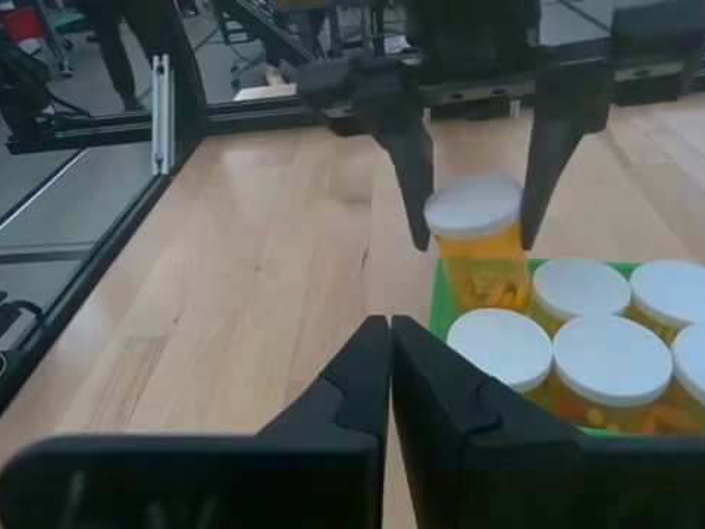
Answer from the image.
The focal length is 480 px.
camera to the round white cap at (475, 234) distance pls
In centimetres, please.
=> Around 21.1 centimetres.
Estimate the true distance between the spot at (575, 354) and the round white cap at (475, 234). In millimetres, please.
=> Around 65 millimetres.
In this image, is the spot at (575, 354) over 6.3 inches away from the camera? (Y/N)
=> Y.
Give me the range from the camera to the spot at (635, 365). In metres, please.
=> Around 0.193 metres.
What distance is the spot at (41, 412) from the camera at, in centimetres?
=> Around 29.8 centimetres.
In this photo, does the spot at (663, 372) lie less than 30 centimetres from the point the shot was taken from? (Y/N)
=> Y.
